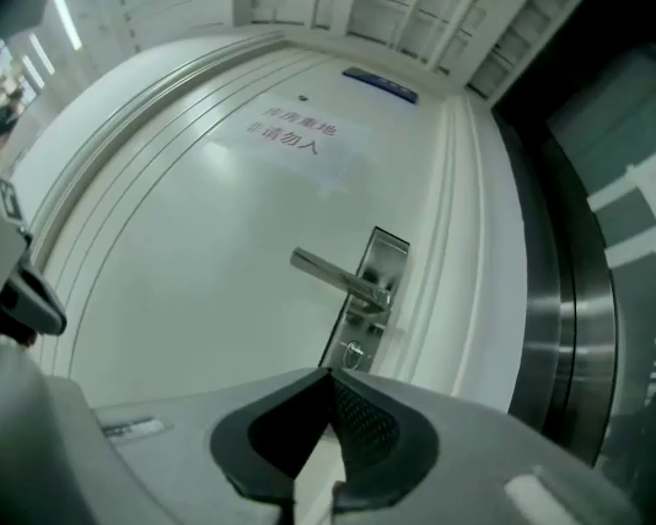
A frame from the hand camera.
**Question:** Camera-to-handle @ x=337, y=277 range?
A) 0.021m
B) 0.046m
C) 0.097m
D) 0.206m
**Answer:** D

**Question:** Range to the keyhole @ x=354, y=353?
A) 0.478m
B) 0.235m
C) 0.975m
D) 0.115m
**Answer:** B

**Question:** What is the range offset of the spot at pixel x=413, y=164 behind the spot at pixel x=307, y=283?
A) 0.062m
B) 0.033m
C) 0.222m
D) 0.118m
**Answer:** D

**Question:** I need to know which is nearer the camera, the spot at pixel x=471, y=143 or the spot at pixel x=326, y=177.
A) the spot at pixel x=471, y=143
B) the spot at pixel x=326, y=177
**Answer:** B

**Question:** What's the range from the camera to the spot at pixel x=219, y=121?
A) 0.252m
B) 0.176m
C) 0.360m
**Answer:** C

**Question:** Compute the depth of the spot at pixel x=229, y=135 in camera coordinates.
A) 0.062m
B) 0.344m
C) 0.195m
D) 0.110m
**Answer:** B

